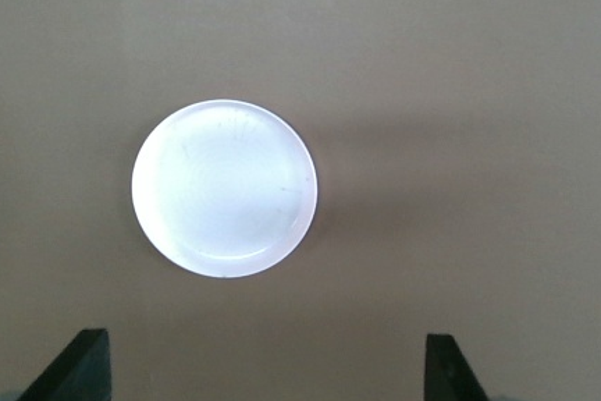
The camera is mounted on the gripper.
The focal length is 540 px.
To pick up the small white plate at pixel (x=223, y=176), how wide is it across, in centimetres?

About 18.5 centimetres across.

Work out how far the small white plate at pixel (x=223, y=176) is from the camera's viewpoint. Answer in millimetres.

555 millimetres or so.

